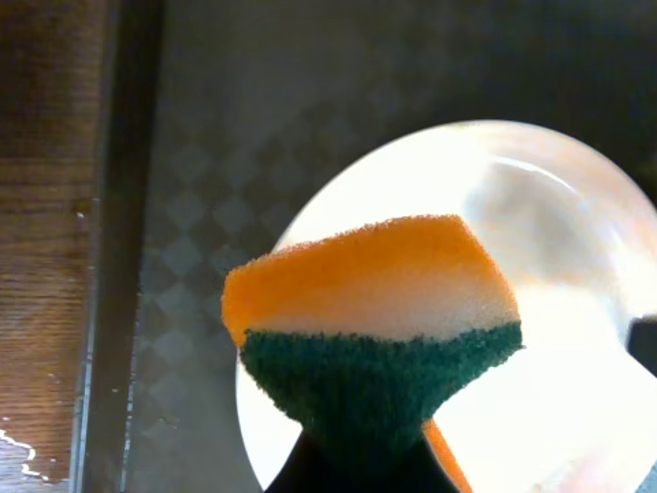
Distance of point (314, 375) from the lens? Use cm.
about 6.6 cm

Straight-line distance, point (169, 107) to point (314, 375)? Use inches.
about 5.4 in

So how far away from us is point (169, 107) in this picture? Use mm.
about 170 mm

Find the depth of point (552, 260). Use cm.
about 18.8 cm

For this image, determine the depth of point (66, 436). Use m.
about 0.178 m

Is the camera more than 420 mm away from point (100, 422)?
no

